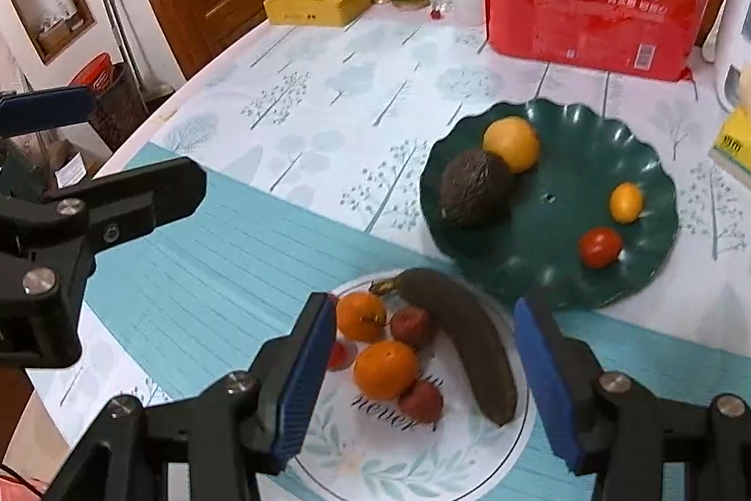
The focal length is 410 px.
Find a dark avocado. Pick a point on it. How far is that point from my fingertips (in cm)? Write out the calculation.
Where the fingertips would meet: pixel (427, 307), depth ~ 12.9 cm
Dark avocado: pixel (477, 181), depth ~ 33.4 cm
Forward = object depth - fingertip depth = 33.4 - 12.9 = 20.5 cm
Right of the fingertips ~ 4.2 cm
Down from the fingertips ~ -4.6 cm
Straight-line distance = sqrt(forward**2 + right**2 + down**2) = sqrt(20.5**2 + 4.2**2 + (-4.6)**2) = 21.4 cm
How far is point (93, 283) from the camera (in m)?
0.364
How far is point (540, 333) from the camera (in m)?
0.097
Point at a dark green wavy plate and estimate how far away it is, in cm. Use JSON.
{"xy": [590, 153], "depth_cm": 40.3}
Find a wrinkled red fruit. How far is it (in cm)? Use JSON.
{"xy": [421, 401], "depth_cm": 25.2}
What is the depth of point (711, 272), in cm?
30.8
